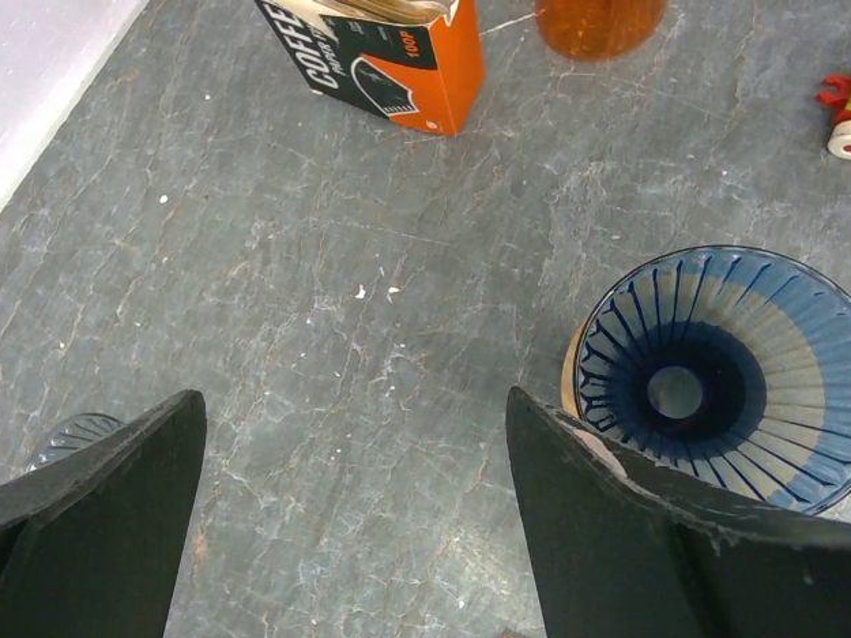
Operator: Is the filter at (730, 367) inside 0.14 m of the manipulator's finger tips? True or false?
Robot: False
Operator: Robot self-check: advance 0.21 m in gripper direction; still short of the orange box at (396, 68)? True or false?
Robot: True
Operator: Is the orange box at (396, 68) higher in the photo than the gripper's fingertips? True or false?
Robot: True
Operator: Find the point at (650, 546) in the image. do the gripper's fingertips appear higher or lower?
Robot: Higher
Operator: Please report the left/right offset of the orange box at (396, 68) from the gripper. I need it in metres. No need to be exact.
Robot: 0.03 m right
